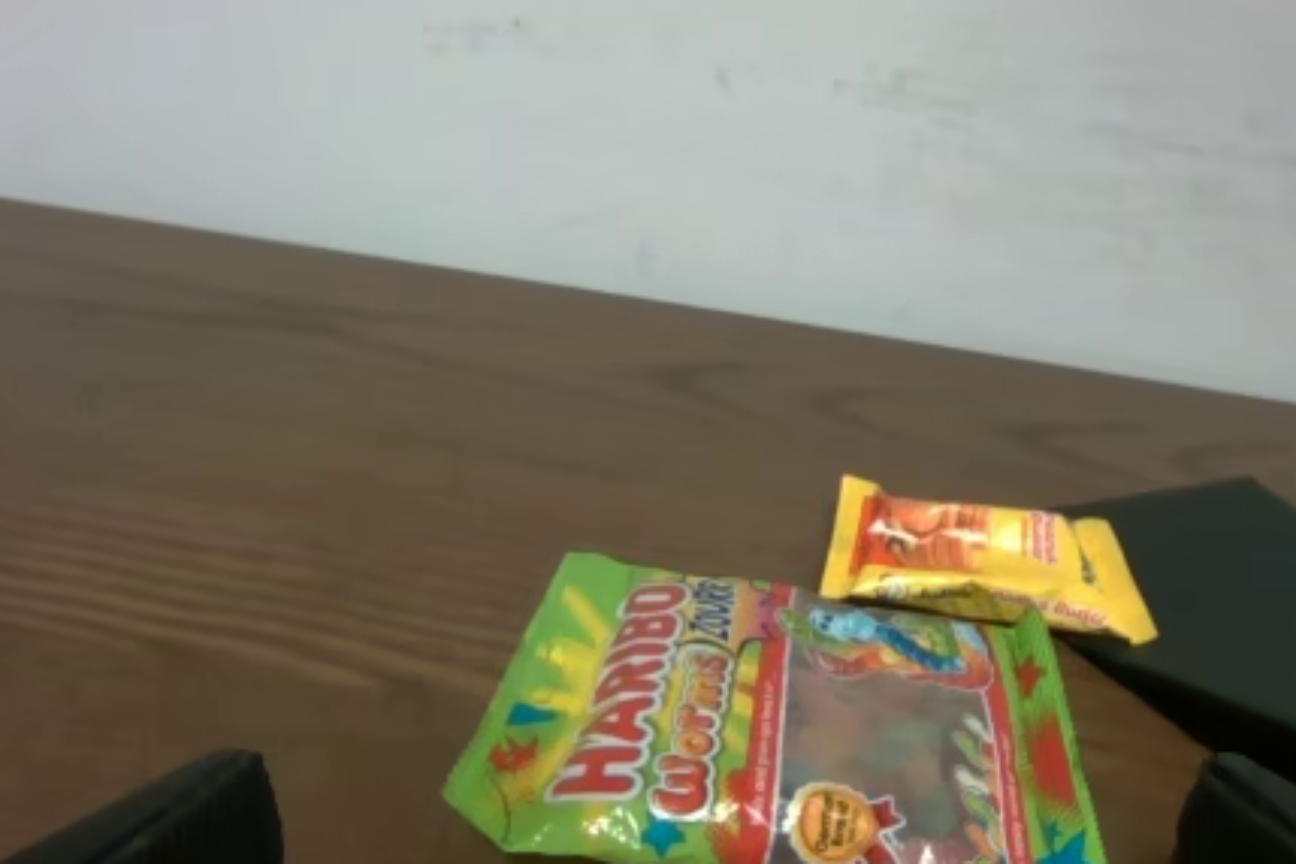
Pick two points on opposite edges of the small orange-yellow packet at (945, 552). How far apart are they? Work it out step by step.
Physical size ≈ 12.1 cm
Opposite edges: (832, 535), (1131, 581)
Size in the image = sqrt((1131 - 832)^2 + (581 - 535)^2) = 303 px
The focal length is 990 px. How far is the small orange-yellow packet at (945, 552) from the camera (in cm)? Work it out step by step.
Distance from the camera = focal length * physical size / size in the image = 990 * 12.1 / 303 = 39.5 cm
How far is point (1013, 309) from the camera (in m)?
0.602
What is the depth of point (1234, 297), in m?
0.588
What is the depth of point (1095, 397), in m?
0.586
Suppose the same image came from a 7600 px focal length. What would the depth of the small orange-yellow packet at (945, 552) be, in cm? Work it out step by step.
Distance from the camera = focal length * physical size / size in the image = 7600 * 12.1 / 303 = 303.5 cm
